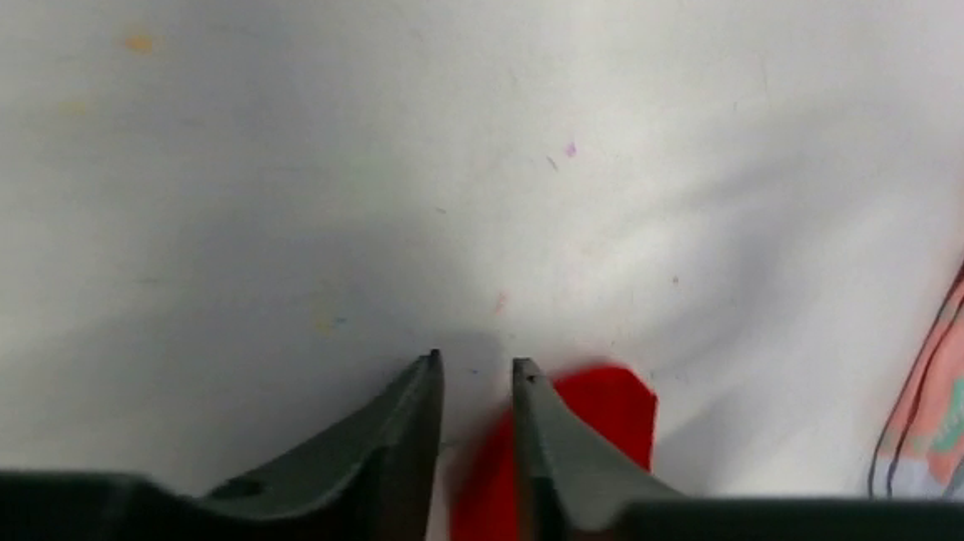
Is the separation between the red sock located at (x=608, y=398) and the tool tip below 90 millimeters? yes
